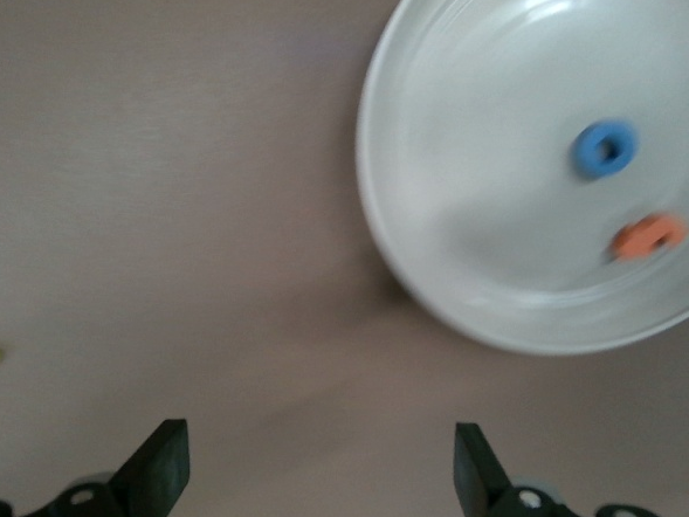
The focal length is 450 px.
* **front-most of point (126, 45), point (652, 385):** point (126, 45)
* **front-most of point (274, 332), point (641, 128):** point (641, 128)
* **dist the beige plate located at (446, 254) to point (641, 128) (millimeters):** 106
